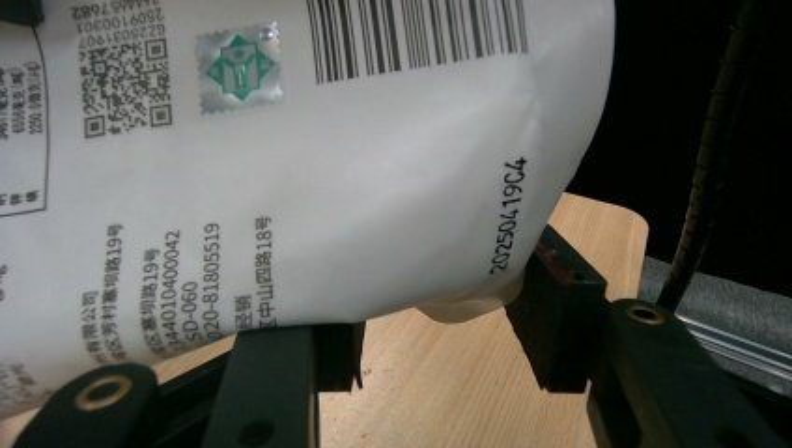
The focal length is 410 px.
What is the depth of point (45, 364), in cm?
5.4
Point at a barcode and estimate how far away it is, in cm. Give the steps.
Pixel: (378, 36)
Edge pixels: (312, 42), (523, 17)
Size in pixels = √((523 − 312)² + (42 − 17)²) = 212 px
True size ≈ 3.1 cm
Depth = focal length × true size ÷ size in pixels = 410 × 3.1 ÷ 212 = 6.0 cm
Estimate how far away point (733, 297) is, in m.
1.034
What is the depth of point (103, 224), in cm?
5.6
